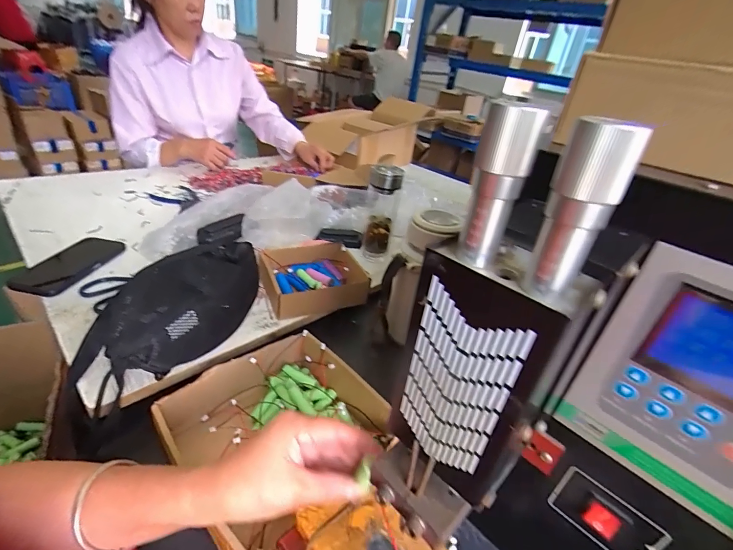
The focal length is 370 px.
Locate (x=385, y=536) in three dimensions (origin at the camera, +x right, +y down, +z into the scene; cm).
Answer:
(1.5, 20.0, 28.0)

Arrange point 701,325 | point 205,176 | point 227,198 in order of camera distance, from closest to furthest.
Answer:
1. point 701,325
2. point 227,198
3. point 205,176

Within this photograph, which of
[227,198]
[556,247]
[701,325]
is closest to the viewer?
[556,247]

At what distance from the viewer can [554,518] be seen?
0.383 metres

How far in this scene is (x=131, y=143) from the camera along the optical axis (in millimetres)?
1108

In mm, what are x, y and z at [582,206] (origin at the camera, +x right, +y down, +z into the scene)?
(71, -23, 121)

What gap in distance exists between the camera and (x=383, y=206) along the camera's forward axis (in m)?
0.874

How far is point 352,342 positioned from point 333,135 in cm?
96.0

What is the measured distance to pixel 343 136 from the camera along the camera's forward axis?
1322 mm

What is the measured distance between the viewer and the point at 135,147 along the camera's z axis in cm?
110.3

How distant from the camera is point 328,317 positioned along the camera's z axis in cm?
63.6

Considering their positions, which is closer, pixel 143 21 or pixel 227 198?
pixel 227 198

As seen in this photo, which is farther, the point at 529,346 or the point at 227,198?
the point at 227,198

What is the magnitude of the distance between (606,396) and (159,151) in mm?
1265

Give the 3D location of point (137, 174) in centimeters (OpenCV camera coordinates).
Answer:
(-65.9, -28.8, 105.2)

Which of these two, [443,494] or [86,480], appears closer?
[443,494]

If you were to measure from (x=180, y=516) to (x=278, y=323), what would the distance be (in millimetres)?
341

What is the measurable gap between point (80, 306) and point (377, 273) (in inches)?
19.73

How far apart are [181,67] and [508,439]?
4.427 feet

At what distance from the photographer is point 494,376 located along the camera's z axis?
15.9cm

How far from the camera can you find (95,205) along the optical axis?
847 millimetres

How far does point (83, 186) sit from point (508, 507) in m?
1.104

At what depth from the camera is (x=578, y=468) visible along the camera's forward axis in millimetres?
276
